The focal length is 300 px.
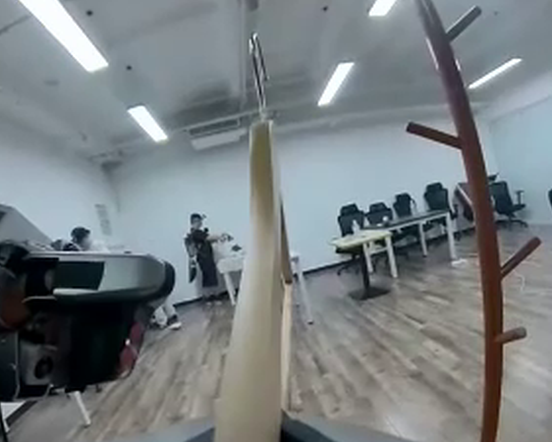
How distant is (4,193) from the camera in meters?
2.413

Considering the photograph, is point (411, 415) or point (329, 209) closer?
point (411, 415)

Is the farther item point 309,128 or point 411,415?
point 309,128

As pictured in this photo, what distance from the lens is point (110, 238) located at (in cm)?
466.1

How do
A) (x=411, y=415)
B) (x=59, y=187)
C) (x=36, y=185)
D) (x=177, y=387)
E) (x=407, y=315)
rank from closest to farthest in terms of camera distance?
(x=411, y=415) < (x=177, y=387) < (x=407, y=315) < (x=36, y=185) < (x=59, y=187)

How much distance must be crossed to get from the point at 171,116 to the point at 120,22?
2.234 m

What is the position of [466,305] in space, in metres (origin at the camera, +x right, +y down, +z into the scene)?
(1.749, 0.727, 2.378)

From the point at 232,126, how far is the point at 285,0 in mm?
2306

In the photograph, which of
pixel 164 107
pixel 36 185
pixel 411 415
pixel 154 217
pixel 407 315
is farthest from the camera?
pixel 154 217

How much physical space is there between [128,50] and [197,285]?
3.821 m

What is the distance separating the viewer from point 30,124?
115.17 inches

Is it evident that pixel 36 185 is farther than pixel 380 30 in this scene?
No

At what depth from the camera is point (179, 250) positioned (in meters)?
5.172

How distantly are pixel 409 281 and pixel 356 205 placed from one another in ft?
6.594

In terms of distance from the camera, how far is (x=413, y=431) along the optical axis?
1115 millimetres

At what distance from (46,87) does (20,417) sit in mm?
3411

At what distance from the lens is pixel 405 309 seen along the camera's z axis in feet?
8.858

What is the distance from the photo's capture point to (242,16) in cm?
287.7

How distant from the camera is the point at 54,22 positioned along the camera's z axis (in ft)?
5.015

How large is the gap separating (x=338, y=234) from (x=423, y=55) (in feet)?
11.874

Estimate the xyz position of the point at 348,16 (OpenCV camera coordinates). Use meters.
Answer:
(0.938, -2.658, 3.484)

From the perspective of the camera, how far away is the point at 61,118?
10.504ft

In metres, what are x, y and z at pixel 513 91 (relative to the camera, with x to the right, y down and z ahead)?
(4.826, -2.780, 5.037)
